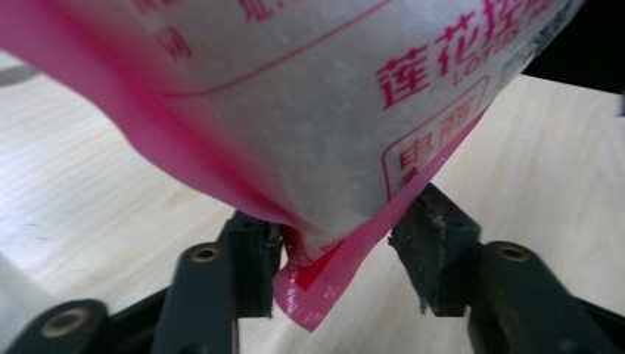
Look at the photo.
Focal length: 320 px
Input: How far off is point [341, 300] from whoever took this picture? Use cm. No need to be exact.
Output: Close to 13 centimeters.
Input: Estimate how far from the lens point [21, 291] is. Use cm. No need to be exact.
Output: About 14 centimeters.
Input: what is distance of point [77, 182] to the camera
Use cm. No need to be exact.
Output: 19 centimeters, roughly.
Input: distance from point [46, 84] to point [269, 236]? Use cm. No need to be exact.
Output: roughly 31 centimeters
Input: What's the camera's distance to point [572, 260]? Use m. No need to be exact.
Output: Close to 0.14 meters.
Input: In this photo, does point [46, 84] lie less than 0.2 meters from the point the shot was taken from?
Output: no
